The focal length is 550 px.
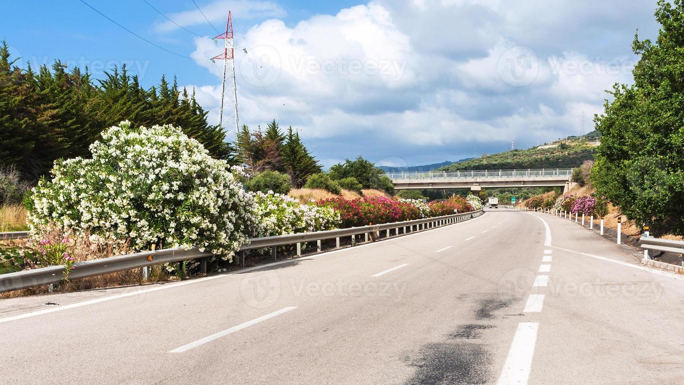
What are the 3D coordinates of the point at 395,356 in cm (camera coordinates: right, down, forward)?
(52, 157, 520)

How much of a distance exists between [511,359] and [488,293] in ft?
13.7

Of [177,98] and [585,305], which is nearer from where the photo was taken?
[585,305]

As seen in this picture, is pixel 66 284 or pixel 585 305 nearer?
pixel 585 305

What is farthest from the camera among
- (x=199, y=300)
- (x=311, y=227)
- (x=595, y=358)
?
(x=311, y=227)

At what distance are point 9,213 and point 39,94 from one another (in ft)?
54.6

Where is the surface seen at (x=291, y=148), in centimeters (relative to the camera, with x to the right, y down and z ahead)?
(-625, -541, 6749)

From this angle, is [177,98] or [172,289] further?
[177,98]

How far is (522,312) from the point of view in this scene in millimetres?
7395

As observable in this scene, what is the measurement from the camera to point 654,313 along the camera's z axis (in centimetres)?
726

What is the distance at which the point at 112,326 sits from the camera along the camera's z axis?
666 centimetres

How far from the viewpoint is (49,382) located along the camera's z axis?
4.51m

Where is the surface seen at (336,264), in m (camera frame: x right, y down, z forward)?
(-0.13, 1.88, 14.18)

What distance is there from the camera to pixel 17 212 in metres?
22.9

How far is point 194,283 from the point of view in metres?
10.7

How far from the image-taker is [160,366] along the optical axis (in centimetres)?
496

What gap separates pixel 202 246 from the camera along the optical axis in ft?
39.4

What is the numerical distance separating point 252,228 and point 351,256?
3.55 meters

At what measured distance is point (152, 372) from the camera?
188 inches

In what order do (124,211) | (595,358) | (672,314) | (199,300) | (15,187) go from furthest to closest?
1. (15,187)
2. (124,211)
3. (199,300)
4. (672,314)
5. (595,358)

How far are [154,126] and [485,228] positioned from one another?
25.8 m

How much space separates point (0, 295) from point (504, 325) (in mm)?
7631

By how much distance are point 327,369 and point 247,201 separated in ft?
31.4
